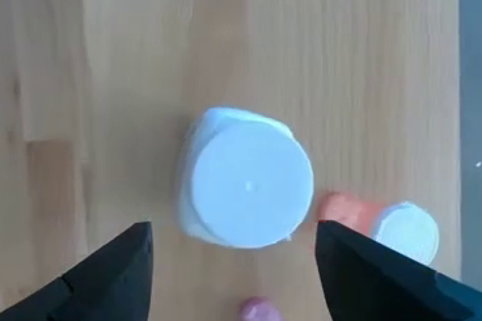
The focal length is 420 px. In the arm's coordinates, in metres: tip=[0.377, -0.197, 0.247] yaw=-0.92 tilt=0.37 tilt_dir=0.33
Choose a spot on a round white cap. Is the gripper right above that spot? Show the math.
Round white cap: pixel (252, 180)
Spot straight below the gripper: (228, 227)
Offset right in the image ≈ 0.007 m
Offset up in the image ≈ 0.015 m
Image right, in the arm's axes = (cos(yaw), sin(yaw)) = (cos(-0.92), sin(-0.92)) = (0.606, -0.796)
Image up, in the arm's axes = (-sin(yaw), cos(yaw)) = (0.796, 0.606)
Move = offset right * image right + offset up * image up = 0.007 * (0.606, -0.796) + 0.015 * (0.796, 0.606) = (0.016, 0.004) m
Target = tip + move = (0.377, -0.197) + (0.016, 0.004) = (0.393, -0.193) m
Distance to move = sqrt(0.016^2 + 0.004^2) = 0.016 m
Lined up (within 0.02 m)? 0.016 < 0.02, so yes
